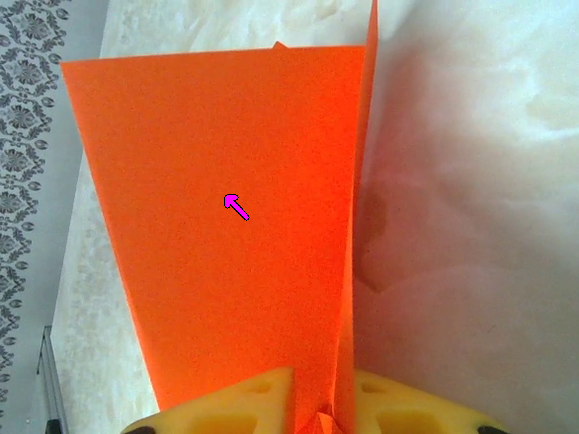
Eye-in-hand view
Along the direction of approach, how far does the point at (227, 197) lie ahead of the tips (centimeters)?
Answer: 2.3 cm
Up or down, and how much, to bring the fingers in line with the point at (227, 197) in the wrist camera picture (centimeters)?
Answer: 4.0 cm up
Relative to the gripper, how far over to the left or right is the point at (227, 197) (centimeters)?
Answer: 2.2 cm left
